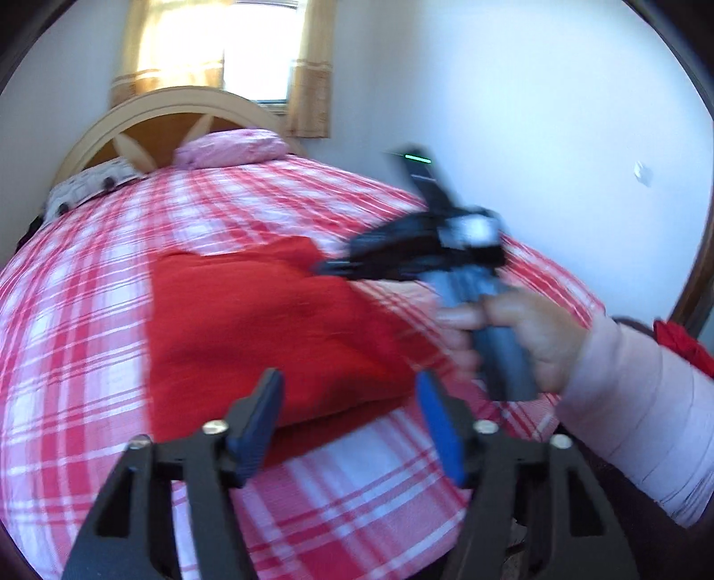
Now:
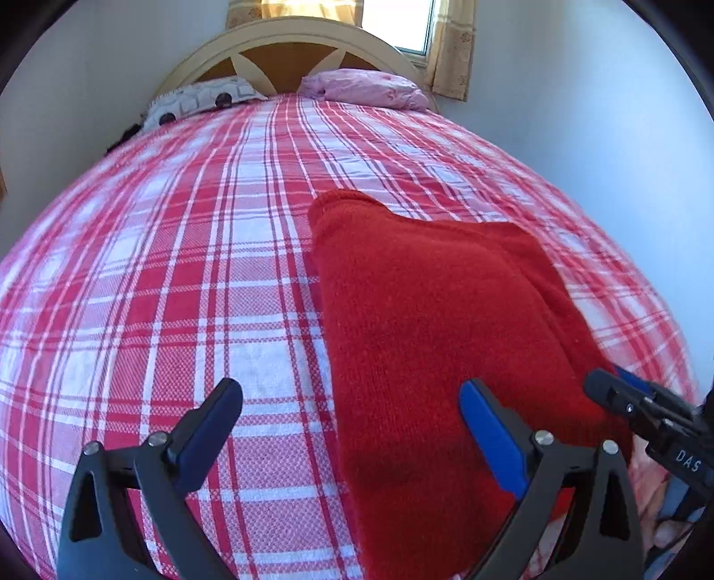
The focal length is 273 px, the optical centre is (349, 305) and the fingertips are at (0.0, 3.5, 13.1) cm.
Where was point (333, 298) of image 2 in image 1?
[154, 328]
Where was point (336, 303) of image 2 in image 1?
[155, 331]
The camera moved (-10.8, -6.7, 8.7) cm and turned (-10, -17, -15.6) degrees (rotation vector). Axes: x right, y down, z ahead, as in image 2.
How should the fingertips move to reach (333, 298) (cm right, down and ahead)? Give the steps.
Same point in image 1: (154, 328)
Lens distortion: too large to triangulate
Depth by eye ≈ 18.3 cm
Right of the camera = (x − centre x) × depth ÷ focal length = (333 − 349) × 18.3 ÷ 273 = -1.1 cm
Down from the camera = (y − centre y) × depth ÷ focal length = (298 − 305) × 18.3 ÷ 273 = -0.5 cm
From the fingertips = (right, down, depth) − fingertips = (-1.1, -0.5, 18.3) − (0.0, 3.5, 13.1) = (-1.1, -4.0, 5.2) cm
Would closing now pinch that exact spot? no
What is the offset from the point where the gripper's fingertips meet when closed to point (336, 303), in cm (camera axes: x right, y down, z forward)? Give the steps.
Same point in image 1: (155, 331)
Lens distortion: too large to triangulate
Depth by eye ≈ 17.8 cm
Right of the camera = (x − centre x) × depth ÷ focal length = (336 − 349) × 17.8 ÷ 273 = -0.8 cm
Down from the camera = (y − centre y) × depth ÷ focal length = (303 − 305) × 17.8 ÷ 273 = -0.1 cm
From the fingertips = (right, down, depth) − fingertips = (-0.8, -0.1, 17.8) − (0.0, 3.5, 13.1) = (-0.8, -3.6, 4.7) cm
Would closing now pinch that exact spot? no
